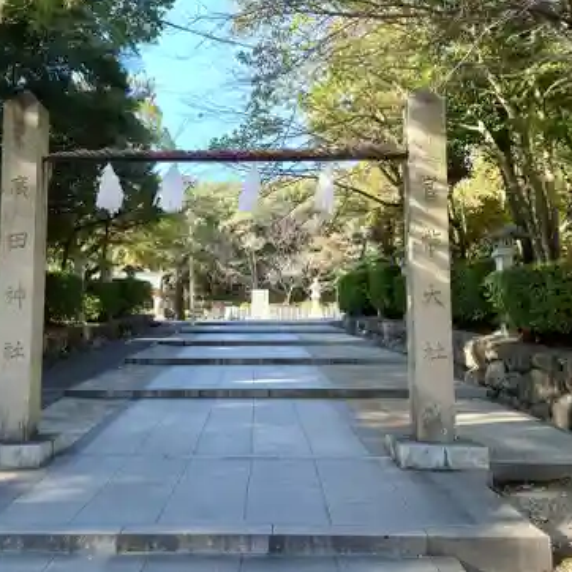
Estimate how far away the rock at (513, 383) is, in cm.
848.4
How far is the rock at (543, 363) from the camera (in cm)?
760.2
